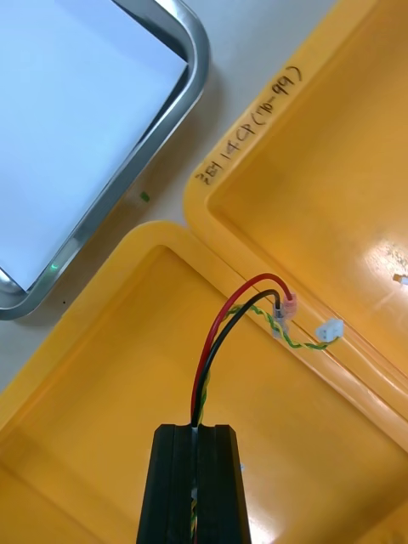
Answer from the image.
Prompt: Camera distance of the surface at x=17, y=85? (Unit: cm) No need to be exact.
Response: Roughly 25 centimeters

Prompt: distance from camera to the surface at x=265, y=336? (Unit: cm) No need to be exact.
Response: Roughly 27 centimeters

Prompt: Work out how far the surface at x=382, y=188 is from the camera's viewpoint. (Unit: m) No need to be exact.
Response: Roughly 0.24 meters

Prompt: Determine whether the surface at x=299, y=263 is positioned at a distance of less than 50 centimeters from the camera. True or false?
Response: True

